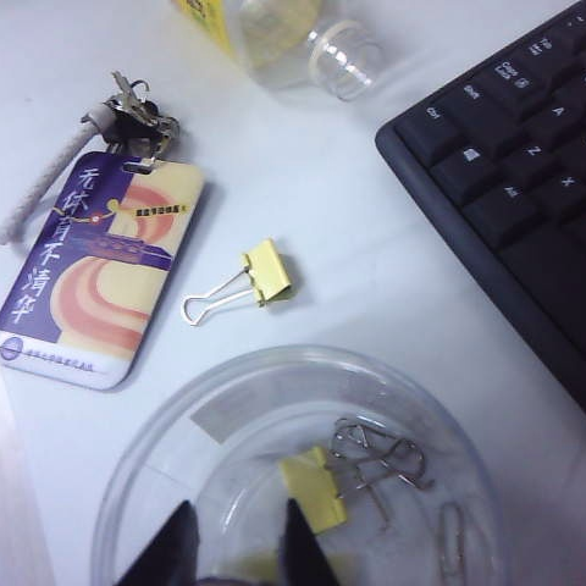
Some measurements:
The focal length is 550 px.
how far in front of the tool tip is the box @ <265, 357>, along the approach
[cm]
11.4 cm
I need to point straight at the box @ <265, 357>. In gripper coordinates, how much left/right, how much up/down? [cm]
left by 0.5 cm, down by 5.7 cm
